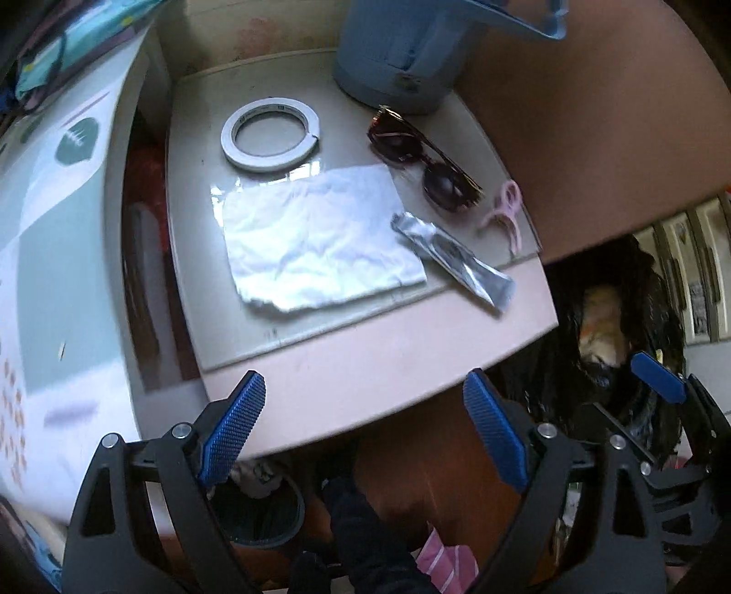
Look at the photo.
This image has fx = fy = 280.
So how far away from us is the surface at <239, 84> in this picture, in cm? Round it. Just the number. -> 25
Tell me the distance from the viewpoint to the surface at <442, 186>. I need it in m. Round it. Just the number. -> 0.26
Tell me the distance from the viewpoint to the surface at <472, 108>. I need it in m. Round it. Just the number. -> 0.32
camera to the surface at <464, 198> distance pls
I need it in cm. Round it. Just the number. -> 25
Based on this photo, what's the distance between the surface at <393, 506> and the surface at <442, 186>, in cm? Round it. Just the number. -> 96
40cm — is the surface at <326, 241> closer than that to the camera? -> Yep.
